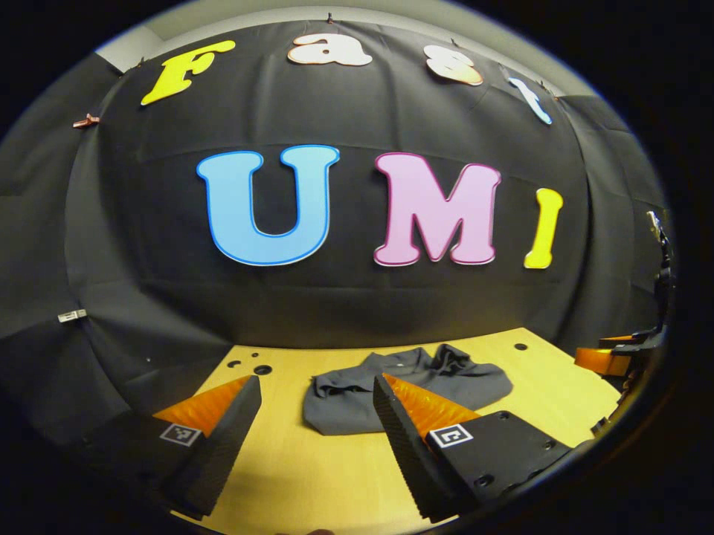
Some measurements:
Q1. Camera-to-spot at pixel (334,297) range (mm)? A rough figure will do.
A1. 599

Q2. Tell me the distance from the camera to the spot at pixel (158,320). In mm, please. A rough figure will do.
A2. 532

Q3. Estimate the distance between the camera and the spot at pixel (496,232). In mm, please. A rough figure will do.
A3. 576

Q4. From where the camera stands, is the spot at pixel (401,149) or the spot at pixel (335,357) closer?
A4. spot at pixel (401,149)

Q5. What is the depth value of the spot at pixel (349,381) (mm)? A rough figure will do.
A5. 533

Q6. Can you estimate how far the spot at pixel (401,149) is from the spot at pixel (335,357) (mm)? A rough figure will do.
A6. 656

Q7. How far away does the spot at pixel (285,189) sit from the point where this was shot (mm)? A rough figure will do.
A7. 488

